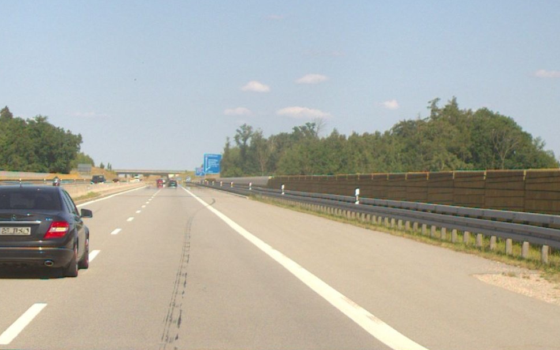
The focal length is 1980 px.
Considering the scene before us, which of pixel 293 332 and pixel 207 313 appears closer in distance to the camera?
pixel 293 332

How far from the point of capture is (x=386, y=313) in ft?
71.1

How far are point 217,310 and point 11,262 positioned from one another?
5.80 meters

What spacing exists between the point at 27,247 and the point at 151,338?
8676 mm

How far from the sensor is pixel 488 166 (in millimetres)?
56960

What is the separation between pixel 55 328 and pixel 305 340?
257cm

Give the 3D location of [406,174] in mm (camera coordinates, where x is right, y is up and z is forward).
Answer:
(4960, 24, 78006)

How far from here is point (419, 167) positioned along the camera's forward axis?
73.9 meters

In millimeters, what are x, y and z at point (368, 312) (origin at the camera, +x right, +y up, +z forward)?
(982, -1521, 22070)

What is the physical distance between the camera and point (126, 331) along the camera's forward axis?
62.7 ft

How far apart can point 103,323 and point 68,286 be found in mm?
6386

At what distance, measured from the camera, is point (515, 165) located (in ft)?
171

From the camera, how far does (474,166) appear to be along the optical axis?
195 ft

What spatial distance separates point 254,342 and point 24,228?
989cm

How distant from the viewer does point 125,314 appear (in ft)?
69.5

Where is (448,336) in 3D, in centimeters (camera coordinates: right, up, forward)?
(161, -154, 1899)

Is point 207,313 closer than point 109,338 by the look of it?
No

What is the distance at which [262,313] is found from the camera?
21532mm

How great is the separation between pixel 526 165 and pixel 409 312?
2860cm

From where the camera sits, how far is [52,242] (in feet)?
88.1
